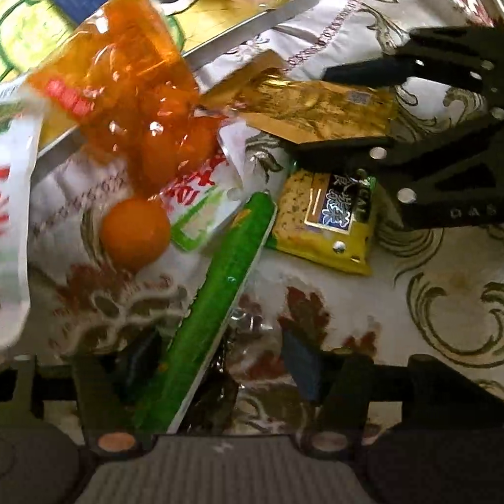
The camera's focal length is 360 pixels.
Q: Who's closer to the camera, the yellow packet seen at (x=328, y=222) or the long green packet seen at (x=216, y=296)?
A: the long green packet
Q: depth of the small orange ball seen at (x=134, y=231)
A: 16.1 centimetres
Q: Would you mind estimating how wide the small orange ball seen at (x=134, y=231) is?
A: 3.6 centimetres
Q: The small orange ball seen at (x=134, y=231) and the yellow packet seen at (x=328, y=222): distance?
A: 9.3 centimetres
